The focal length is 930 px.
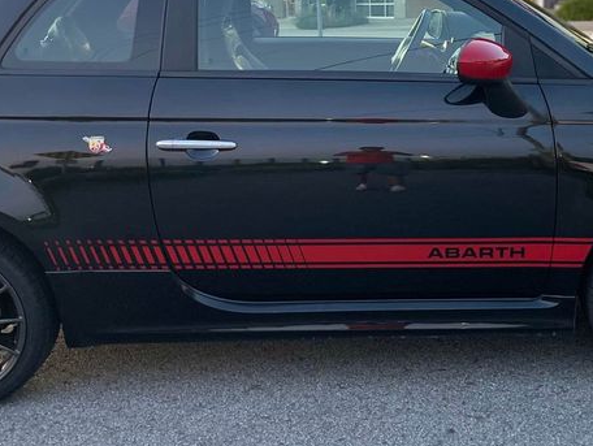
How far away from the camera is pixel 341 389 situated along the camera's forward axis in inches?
141

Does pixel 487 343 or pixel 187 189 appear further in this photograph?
pixel 487 343

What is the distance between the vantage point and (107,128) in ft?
10.9

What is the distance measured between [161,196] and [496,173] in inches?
47.1

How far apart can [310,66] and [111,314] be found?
118 centimetres

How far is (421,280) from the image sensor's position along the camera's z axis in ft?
11.2

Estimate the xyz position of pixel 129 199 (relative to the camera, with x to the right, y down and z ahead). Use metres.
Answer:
(-0.60, -0.09, 3.36)

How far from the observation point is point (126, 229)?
134 inches

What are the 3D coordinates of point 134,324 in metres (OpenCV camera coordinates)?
(-0.60, 0.37, 3.54)

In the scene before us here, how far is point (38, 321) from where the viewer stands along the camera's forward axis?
3.50 metres

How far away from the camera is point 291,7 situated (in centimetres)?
349

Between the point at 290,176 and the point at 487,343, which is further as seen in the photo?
the point at 487,343

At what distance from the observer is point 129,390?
3.70 meters

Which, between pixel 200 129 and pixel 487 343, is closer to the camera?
pixel 200 129

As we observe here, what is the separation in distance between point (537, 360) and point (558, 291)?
43cm

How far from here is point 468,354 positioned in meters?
3.83

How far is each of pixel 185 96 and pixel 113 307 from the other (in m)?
0.83

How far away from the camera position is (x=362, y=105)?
129 inches

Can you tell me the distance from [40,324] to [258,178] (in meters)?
0.99

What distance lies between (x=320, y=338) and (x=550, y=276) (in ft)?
2.91

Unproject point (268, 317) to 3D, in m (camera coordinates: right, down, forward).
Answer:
(-0.10, 0.35, 3.47)
